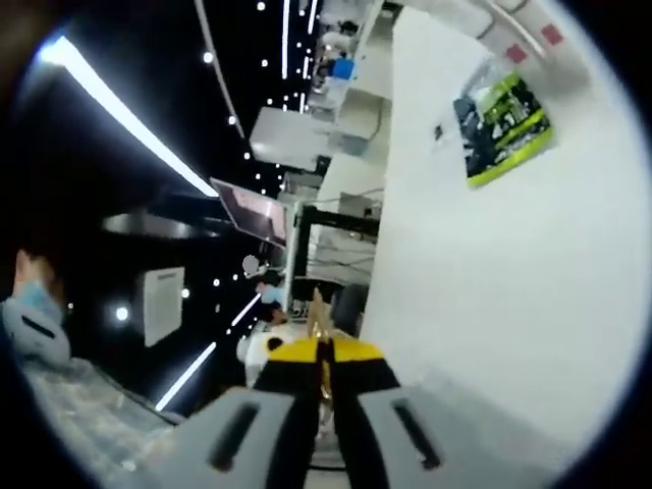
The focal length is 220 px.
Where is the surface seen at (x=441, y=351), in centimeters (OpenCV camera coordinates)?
(12.0, 11.4, 17.8)

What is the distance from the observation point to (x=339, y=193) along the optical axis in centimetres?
186.5

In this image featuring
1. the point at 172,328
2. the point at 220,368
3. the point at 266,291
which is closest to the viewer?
the point at 266,291

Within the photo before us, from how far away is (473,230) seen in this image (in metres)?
0.18

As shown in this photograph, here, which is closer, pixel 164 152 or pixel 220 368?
pixel 164 152

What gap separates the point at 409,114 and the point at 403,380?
1.573ft

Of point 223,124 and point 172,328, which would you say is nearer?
point 172,328

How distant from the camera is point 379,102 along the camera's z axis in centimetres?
301.2

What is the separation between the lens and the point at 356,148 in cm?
380.9

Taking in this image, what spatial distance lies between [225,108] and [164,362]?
4564 millimetres

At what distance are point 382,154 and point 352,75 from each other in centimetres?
118.1

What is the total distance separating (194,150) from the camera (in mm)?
2682

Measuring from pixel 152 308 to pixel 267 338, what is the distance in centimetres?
256.4

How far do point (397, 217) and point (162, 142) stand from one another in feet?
7.66

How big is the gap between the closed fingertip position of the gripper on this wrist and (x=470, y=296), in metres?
0.13

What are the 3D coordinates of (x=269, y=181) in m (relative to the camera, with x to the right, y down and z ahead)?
(-1.539, -1.653, 5.446)

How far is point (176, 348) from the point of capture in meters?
2.85

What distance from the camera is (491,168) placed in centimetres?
14.8

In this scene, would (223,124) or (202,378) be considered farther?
(202,378)

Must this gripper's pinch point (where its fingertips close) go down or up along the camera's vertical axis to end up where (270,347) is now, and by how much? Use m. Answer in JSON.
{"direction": "down", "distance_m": 0.072}

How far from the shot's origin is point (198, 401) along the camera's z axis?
318.9cm

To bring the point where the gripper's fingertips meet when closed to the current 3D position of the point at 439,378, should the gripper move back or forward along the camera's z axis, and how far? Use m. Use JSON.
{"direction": "forward", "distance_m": 0.037}

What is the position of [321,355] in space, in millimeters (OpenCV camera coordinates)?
(-3, 57, 99)

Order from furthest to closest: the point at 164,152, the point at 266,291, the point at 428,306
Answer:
the point at 164,152 → the point at 266,291 → the point at 428,306

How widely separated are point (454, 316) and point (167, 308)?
304.2 centimetres

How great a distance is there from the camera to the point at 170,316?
2197 millimetres

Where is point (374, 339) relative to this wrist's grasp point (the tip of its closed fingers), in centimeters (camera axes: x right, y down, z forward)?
(7.5, 11.9, 22.3)
